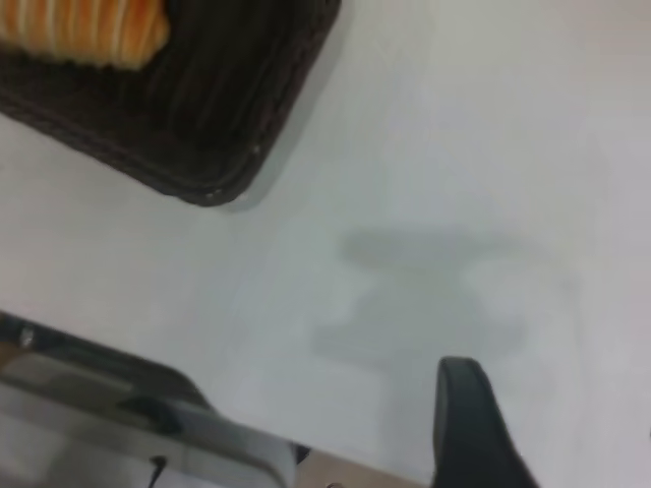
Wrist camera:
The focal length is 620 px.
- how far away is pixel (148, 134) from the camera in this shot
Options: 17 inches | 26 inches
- 17 inches
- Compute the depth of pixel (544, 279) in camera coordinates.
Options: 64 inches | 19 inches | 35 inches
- 19 inches
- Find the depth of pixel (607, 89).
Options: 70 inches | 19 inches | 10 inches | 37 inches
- 19 inches
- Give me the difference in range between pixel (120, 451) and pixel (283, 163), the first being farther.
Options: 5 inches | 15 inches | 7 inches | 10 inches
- 10 inches
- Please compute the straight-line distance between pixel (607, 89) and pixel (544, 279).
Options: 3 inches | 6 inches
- 6 inches
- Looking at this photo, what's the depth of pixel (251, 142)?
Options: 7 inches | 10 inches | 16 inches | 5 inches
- 16 inches
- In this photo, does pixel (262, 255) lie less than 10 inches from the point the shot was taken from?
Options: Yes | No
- No
